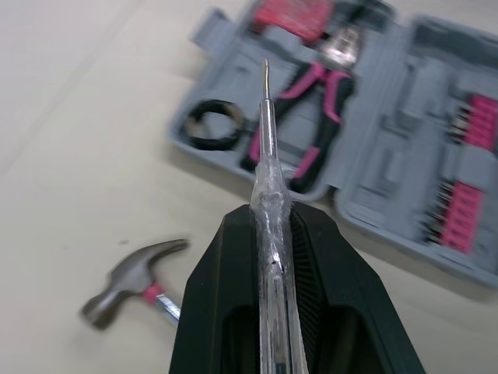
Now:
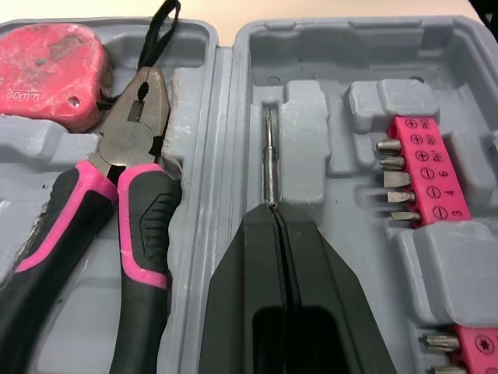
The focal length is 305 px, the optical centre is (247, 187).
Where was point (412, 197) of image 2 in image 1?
[464, 134]
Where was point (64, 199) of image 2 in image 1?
[305, 75]
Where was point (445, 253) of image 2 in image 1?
[467, 157]
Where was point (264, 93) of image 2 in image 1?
[410, 59]
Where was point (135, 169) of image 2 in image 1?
[340, 73]
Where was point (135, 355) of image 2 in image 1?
[323, 142]
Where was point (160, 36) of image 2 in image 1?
[367, 8]
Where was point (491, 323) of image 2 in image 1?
[471, 185]
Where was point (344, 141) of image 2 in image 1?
[443, 99]
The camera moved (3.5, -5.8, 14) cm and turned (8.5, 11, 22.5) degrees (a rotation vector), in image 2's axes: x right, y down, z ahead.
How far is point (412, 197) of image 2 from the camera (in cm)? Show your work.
Same point in image 1: (464, 134)
Lens distortion: small
With the camera's turn undone = (464, 134) rotated by (-8.5, -11, -22.5) degrees = (359, 123)
Disparity in y = 123 - 197 = -74 px
Pixels from centre = 123 - 187 = -64 px
Depth = (focal length × move down - pixels from centre × move ahead) / disparity = (305 × (-5.8) - (-64) × 14) / (-74) = (-1769 - (-896)) / (-74) = -873 / (-74) = 11.8 cm
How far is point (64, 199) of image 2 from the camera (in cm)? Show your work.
Same point in image 1: (305, 75)
Lens distortion: small
With the camera's turn undone = (305, 75) rotated by (-8.5, -11, -22.5) degrees = (210, 122)
Disparity in x = 210 - 64 = 146 px
Pixels from centre = 210 - 247 = -37 px
Depth = (focal length × move right - pixels from centre × move ahead) / disparity = (305 × 3.5 - (-37) × 14) / 146 = (1067.5 - (-518)) / 146 = 1585.5 / 146 = 10.9 cm
